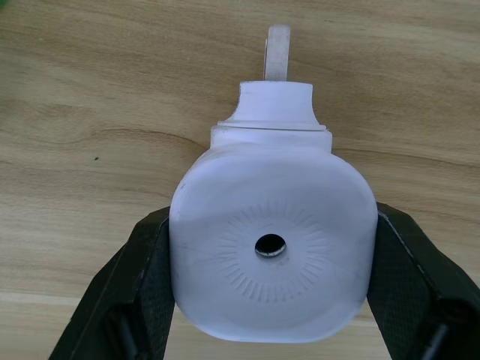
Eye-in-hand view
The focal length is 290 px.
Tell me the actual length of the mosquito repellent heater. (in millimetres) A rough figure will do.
94 millimetres.
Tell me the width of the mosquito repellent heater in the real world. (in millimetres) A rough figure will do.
49 millimetres.
